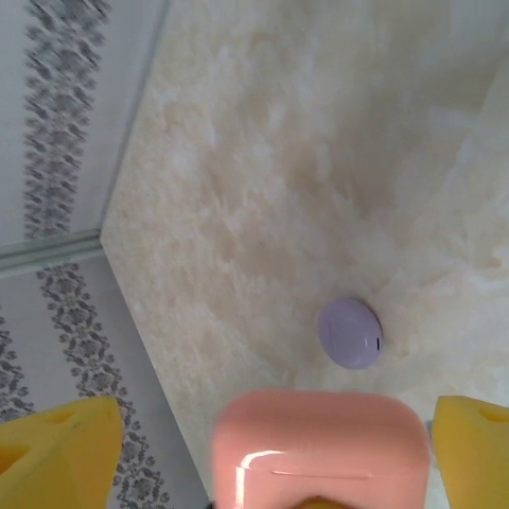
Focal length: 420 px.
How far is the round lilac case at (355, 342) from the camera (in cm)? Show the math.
Real span ≈ 4.8 cm
Edges: (334, 300), (367, 365)
Span in pixels = √((367 − 334)² + (365 − 300)²) = 73 px
Depth = focal length × real span ÷ span in pixels = 420 × 4.8 ÷ 73 = 27.6 cm
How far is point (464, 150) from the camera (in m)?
0.206
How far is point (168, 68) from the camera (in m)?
0.405
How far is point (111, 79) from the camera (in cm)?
46.8
